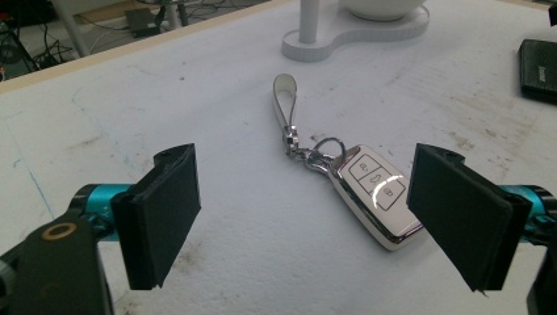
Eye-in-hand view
Q1. What's the depth of point 238,201 in this frame, in mm?
A1. 176 millimetres

Q2. How far into the scene is point 368,53, counting from the camera, in mm?
A2. 334 millimetres

Q3. For this image, determine the depth of point 494,232. In mm, please.
A3. 67 millimetres

